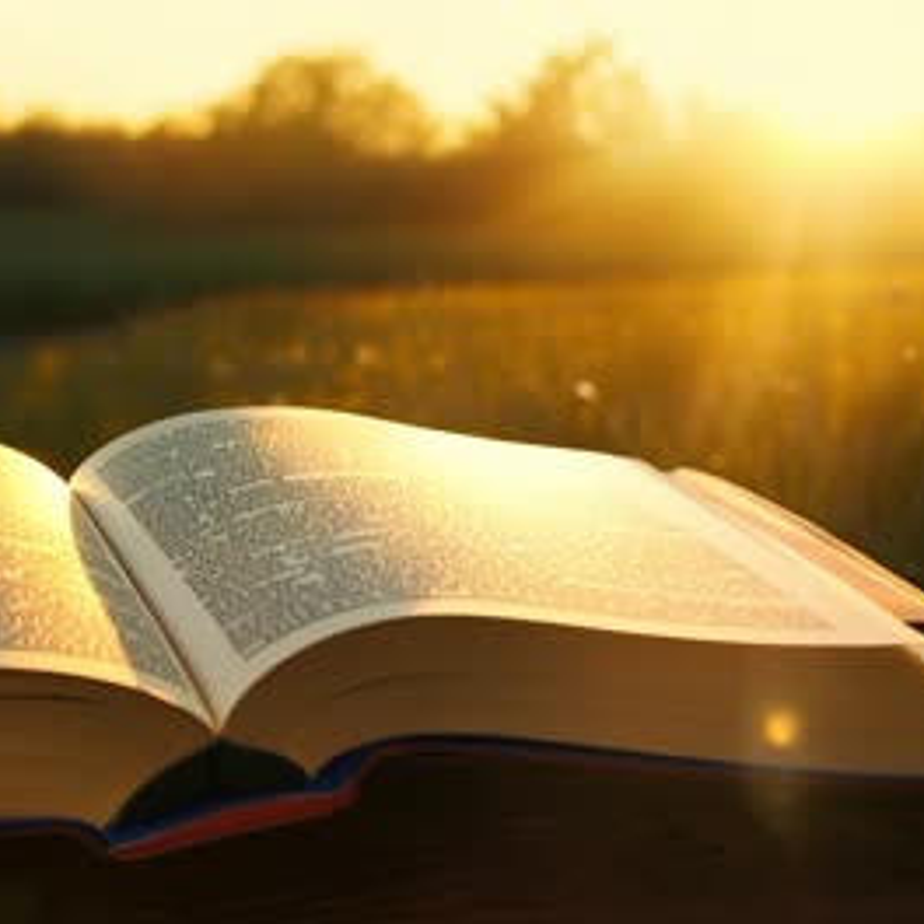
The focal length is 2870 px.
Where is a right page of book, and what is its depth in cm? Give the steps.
Pixel: (425, 540)
Edges: (82, 498), (915, 638)
Span in pixels = sqrt((915 - 82)^2 + (638 - 498)^2) = 845 px
Real span ≈ 17.3 cm
Distance = focal length * real span / span in pixels = 2870 * 17.3 / 845 = 58.8 cm
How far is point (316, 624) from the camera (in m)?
0.531
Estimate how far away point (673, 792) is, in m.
0.534
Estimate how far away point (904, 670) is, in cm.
54.1
